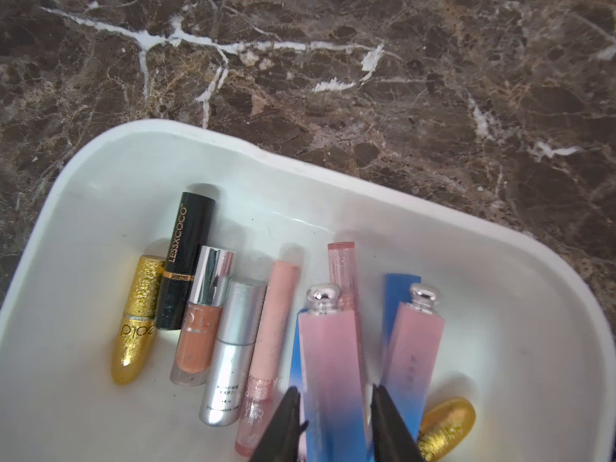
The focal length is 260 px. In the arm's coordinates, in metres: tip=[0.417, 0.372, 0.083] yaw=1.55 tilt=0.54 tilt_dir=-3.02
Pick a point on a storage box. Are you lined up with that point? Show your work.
Storage box: pixel (95, 224)
Where the gripper would land: (335, 376)
Error right in the image: about -0.128 m
Error up in the image: about 0.055 m
Image right, in the arm's axes = (cos(yaw), sin(yaw)) = (cos(1.55), sin(1.55)) = (0.021, 1.000)
Image up, in the arm's axes = (-sin(yaw), cos(yaw)) = (-1.000, 0.021)
Move = error right * image right + error up * image up = -0.128 * (0.021, 1.000) + 0.055 * (-1.000, 0.021) = (-0.058, -0.127) m
New position = tip + move = (0.417, 0.372) + (-0.058, -0.127) = (0.359, 0.245) m
Length of the move = sqrt((-0.058)^2 + (-0.127)^2) = 0.140 m
Lined up (within 0.02 m)? 0.140 >= 0.02, so no
